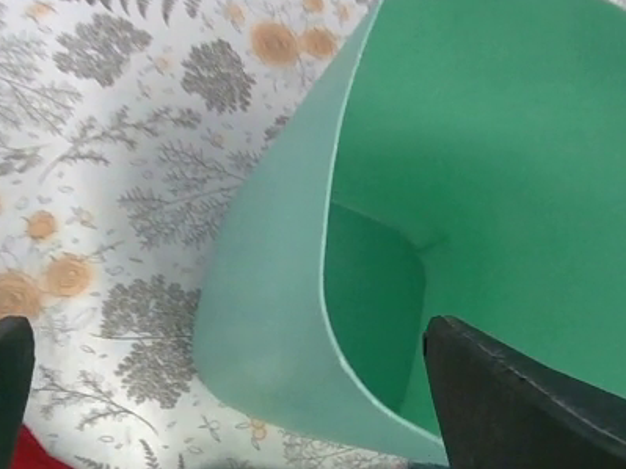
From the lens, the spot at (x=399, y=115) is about 38 centimetres away.
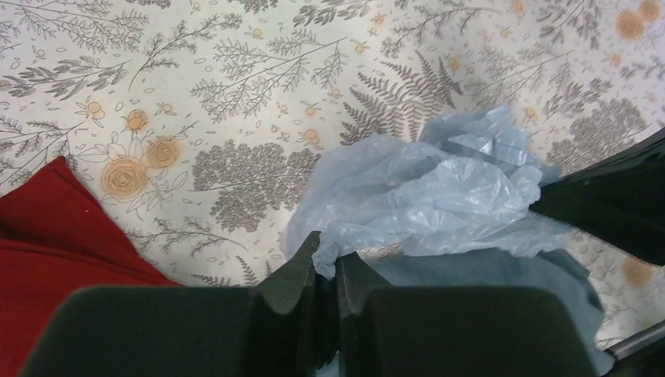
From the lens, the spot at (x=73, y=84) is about 31 centimetres away.
